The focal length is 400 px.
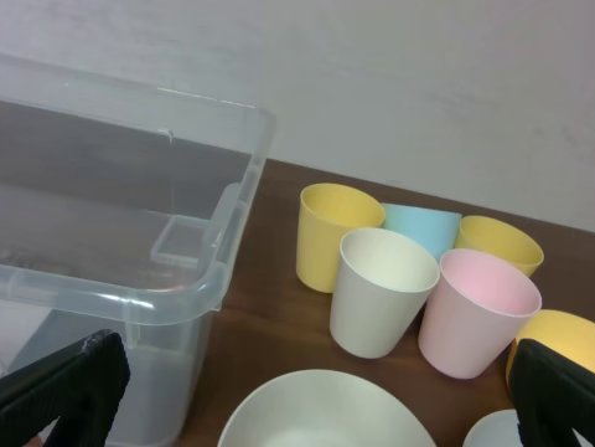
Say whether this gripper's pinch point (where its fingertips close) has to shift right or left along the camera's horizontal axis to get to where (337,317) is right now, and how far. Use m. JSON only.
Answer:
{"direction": "right", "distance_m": 0.028}

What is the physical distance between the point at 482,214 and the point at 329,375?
1.407 ft

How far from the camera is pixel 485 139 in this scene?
1.761 feet

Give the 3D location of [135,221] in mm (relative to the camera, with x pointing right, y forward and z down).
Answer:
(-155, 391, -2)

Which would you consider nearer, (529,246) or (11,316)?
(11,316)

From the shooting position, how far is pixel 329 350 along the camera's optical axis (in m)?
0.32

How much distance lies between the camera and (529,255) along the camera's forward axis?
14.05 inches

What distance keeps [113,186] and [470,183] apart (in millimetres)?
466

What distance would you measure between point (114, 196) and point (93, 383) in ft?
1.12

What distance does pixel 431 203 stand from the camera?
0.58 meters

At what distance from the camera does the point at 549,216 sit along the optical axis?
58.6cm

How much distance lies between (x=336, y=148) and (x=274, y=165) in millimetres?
95

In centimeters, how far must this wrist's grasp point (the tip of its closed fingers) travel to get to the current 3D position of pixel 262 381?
20.6

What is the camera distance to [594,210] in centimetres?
57.4

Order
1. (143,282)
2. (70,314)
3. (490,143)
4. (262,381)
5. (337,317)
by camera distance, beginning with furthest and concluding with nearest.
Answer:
(490,143)
(143,282)
(337,317)
(262,381)
(70,314)

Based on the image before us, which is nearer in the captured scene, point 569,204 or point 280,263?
point 280,263

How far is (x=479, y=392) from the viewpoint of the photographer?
305 millimetres

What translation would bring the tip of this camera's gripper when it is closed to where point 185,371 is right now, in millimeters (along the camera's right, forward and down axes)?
(-58, 105, 38)

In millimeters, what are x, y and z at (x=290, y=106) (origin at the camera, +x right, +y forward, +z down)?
(-9, 543, -158)

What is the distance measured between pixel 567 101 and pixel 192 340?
551 millimetres

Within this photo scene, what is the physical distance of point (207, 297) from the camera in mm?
160

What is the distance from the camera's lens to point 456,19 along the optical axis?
18.17 inches

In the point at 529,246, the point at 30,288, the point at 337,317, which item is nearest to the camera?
the point at 30,288

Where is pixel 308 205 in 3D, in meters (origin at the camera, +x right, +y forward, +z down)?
(0.010, 0.367, -0.016)

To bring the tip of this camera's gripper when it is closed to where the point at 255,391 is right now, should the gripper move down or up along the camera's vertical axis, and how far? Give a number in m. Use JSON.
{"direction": "down", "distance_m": 0.060}

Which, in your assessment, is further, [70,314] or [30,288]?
[70,314]

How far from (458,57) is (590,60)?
165 millimetres
